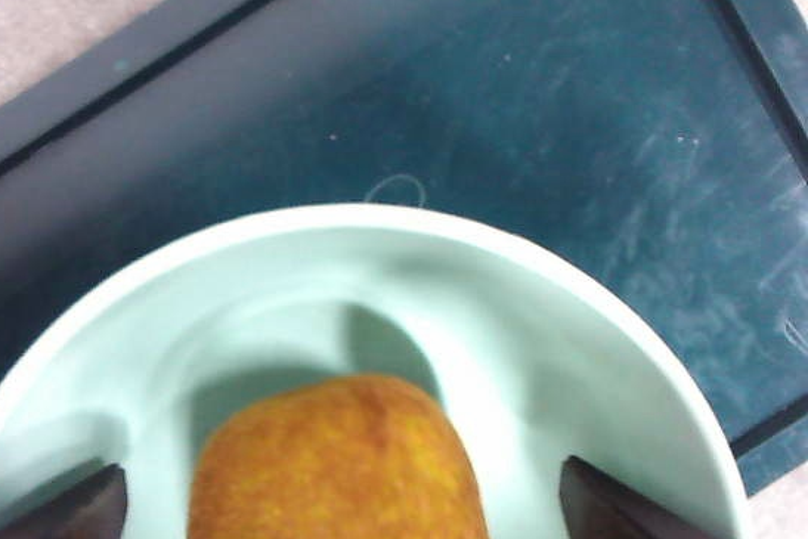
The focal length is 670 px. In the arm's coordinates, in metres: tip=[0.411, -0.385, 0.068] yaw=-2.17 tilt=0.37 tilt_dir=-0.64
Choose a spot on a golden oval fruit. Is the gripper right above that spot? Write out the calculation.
Golden oval fruit: at (344, 532)
Spot straight below the gripper: (351, 478)
Error right in the image ~ -0.001 m
Error up in the image ~ -0.006 m
Image right, in the arm's axes = (cos(yaw), sin(yaw)) = (cos(-2.17), sin(-2.17)) = (-0.564, -0.826)
Image up, in the arm's axes = (-sin(yaw), cos(yaw)) = (0.826, -0.564)
Move = error right * image right + error up * image up = -0.001 * (-0.564, -0.826) + (-0.006) * (0.826, -0.564) = (-0.004, 0.004) m
Goal = tip + move = (0.411, -0.385) + (-0.004, 0.004) = (0.407, -0.381) m
Length of the move = sqrt((-0.004)**2 + 0.004**2) = 0.006 m
Lined up (within 0.02 m)? 0.006 < 0.02, so yes
